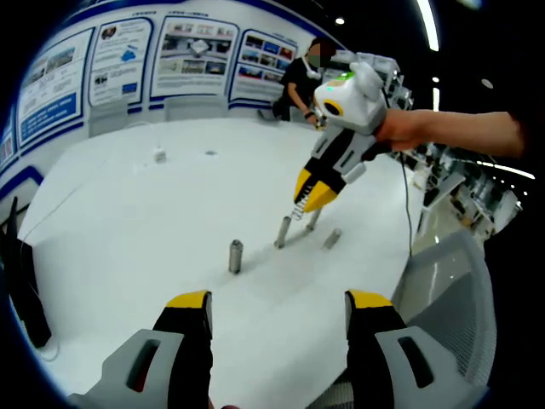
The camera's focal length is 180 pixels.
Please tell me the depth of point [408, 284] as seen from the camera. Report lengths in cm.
28.0 centimeters.

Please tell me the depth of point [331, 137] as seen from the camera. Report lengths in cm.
22.3 centimeters.

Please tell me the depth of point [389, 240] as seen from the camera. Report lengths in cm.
36.6 centimeters.

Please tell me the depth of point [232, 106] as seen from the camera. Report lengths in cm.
207.4 centimeters.

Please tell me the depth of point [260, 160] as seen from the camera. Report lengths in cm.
55.6 centimeters.

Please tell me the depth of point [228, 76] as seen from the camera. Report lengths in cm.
175.5 centimeters.

